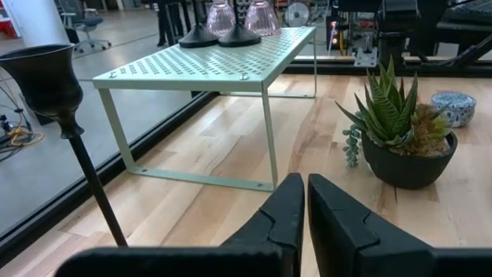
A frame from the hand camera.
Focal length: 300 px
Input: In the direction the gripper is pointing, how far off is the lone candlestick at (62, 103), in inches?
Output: About 1.9 in.
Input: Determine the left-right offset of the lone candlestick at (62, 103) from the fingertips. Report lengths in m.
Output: 0.119 m to the left.
